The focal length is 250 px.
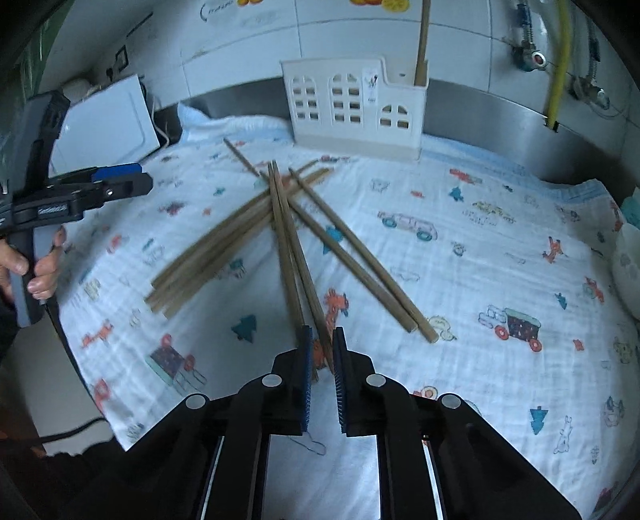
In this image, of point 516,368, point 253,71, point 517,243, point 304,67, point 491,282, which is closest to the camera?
point 516,368

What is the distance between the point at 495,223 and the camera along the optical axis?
198 mm

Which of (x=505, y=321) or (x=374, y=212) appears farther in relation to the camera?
(x=374, y=212)

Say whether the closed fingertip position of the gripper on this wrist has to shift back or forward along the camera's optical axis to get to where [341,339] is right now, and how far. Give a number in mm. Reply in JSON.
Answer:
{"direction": "back", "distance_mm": 20}

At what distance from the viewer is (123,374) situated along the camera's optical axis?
129 mm

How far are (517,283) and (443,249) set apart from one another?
0.07 meters

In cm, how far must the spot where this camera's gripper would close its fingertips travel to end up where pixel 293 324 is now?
2.9

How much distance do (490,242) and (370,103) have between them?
0.691 ft

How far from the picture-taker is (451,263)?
172 mm

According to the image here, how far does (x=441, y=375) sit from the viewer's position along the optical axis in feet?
0.39

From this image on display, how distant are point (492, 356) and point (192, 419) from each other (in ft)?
0.53

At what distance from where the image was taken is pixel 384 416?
64 mm

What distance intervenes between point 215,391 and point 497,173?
1.355 feet

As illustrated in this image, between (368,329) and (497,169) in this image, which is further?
(497,169)

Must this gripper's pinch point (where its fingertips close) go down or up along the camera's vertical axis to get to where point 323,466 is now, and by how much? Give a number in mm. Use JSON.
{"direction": "down", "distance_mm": 60}

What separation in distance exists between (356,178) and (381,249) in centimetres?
11.5

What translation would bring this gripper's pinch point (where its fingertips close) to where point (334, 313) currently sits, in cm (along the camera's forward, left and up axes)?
(2.5, -0.9, 1.0)

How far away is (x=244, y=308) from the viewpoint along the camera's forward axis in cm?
16.2

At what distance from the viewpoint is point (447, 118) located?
301 mm

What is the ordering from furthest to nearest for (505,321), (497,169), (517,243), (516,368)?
(497,169) → (517,243) → (505,321) → (516,368)

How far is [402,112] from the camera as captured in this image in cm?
24.0

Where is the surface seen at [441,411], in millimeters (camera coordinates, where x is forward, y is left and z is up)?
(63, -39, -45)

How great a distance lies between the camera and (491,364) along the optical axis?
0.384 ft

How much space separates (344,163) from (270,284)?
19.9cm

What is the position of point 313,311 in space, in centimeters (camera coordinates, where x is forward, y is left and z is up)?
(15.4, 0.3, -2.5)

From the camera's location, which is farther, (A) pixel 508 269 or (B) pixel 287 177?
(B) pixel 287 177

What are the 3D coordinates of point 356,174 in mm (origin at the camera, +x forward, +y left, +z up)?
(268, -43, 113)
